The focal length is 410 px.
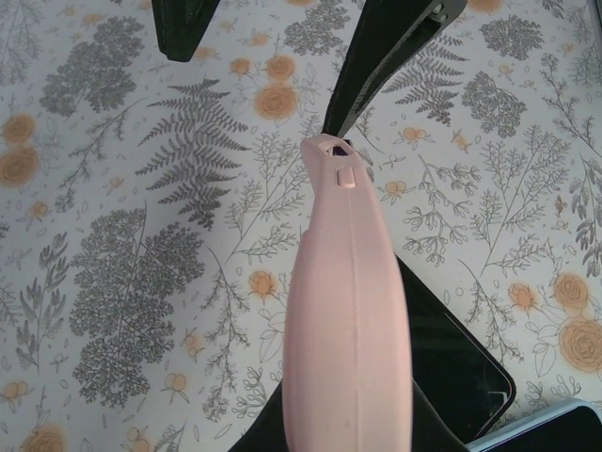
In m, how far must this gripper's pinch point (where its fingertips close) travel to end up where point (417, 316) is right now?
0.22

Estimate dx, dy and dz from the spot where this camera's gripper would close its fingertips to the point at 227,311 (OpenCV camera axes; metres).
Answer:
(-0.067, 0.031, 0.226)

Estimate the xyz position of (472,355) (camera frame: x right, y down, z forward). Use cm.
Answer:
(12.3, 9.3, 28.1)

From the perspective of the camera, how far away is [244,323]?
0.32 meters

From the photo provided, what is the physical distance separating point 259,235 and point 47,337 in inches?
6.93

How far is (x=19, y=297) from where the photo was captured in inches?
13.42

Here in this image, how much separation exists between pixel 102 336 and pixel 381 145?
0.27 metres

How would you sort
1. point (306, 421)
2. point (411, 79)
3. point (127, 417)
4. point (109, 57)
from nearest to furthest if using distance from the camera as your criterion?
point (306, 421), point (127, 417), point (411, 79), point (109, 57)

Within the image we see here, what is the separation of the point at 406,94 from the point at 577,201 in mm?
178

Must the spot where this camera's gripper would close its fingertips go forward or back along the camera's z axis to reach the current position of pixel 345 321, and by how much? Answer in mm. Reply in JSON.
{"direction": "back", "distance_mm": 26}

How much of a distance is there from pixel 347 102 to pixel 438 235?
20.3cm

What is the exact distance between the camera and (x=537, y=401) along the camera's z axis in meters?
0.27

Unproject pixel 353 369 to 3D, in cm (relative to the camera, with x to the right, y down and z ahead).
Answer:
(0.9, 2.3, 6.5)

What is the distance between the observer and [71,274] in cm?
34.4

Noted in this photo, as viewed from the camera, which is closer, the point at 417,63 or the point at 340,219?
the point at 340,219

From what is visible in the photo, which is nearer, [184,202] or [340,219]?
[340,219]

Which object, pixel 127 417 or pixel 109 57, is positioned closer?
pixel 127 417

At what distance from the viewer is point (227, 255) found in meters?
0.34

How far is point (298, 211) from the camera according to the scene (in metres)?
0.34

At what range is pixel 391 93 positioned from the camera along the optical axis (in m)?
0.38

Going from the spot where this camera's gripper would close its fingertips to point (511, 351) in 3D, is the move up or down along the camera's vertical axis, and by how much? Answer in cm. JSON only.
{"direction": "down", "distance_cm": 5.9}

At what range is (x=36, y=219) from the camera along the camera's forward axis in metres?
0.36

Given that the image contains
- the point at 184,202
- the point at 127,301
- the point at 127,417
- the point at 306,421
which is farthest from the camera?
the point at 184,202

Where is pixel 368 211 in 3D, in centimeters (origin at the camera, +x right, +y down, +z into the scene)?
(1.4, -0.3, 8.5)

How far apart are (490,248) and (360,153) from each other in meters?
0.14

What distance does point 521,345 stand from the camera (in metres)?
0.29

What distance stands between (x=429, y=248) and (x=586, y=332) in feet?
0.43
